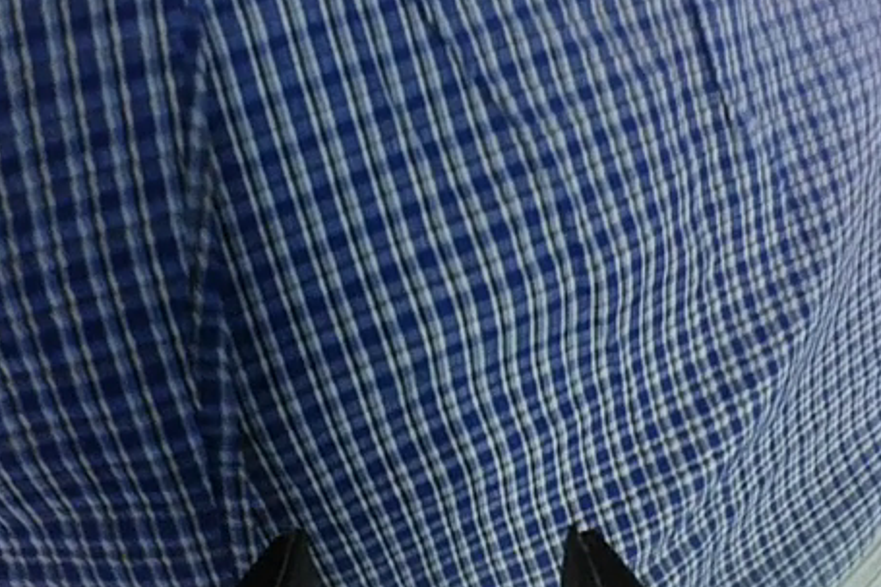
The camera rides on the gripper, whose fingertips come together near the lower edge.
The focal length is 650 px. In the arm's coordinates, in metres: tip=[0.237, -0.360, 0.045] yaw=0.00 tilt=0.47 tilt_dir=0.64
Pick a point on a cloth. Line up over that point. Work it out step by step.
Cloth: at (423, 159)
Where the gripper would land: (376, 473)
Offset right in the picture ≈ 0.011 m
Offset up in the picture ≈ 0.061 m
Picture right, in the arm's axes = (cos(yaw), sin(yaw)) = (cos(0.00), sin(0.00)) = (1.000, 0.000)
Picture up, in the arm's axes = (-sin(yaw), cos(yaw)) = (0.000, 1.000)
Move = offset right * picture right + offset up * picture up = 0.011 * (1.000, 0.000) + 0.061 * (0.000, 1.000) = (0.011, 0.061) m
Goal = tip + move = (0.237, -0.360) + (0.011, 0.061) = (0.248, -0.299) m
Length of the move = sqrt(0.011^2 + 0.061^2) = 0.062 m
Lined up before moving (within 0.02 m)? 0.062 >= 0.02, so no
